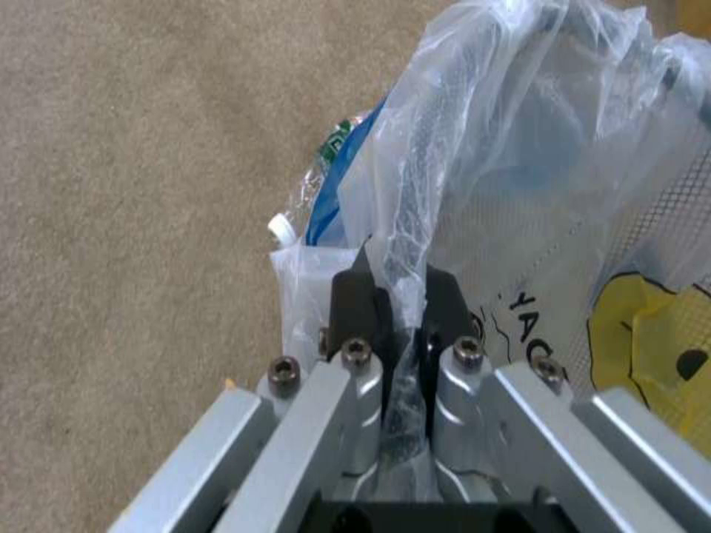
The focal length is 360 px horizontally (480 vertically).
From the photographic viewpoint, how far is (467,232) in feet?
0.642

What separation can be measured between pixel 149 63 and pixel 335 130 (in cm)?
21.6

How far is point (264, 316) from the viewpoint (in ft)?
1.245

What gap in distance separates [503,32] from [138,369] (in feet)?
1.163

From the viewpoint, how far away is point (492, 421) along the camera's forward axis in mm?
87

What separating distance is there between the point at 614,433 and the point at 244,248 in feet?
1.188

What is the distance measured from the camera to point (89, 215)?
34.8 centimetres

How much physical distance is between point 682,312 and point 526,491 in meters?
0.173

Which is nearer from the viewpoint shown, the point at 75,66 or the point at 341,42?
the point at 75,66

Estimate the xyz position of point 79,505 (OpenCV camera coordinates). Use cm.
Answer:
(-23.4, 14.8, 29.9)

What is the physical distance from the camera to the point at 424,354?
10.5cm

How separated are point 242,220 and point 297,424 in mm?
347

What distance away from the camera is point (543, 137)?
172 mm

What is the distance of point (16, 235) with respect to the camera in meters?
0.327

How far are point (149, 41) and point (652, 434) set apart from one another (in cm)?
49.7

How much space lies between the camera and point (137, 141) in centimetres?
37.8

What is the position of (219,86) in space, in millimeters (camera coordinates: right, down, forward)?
(-162, -162, 419)

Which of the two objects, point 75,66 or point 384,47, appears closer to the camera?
point 75,66

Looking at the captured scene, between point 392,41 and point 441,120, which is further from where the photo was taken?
point 392,41

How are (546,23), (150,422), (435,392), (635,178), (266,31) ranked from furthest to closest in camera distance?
(266,31), (150,422), (635,178), (546,23), (435,392)

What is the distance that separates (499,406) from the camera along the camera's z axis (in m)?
0.083

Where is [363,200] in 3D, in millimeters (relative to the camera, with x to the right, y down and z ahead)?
(2, -22, 149)

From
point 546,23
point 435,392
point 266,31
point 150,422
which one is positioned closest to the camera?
point 435,392
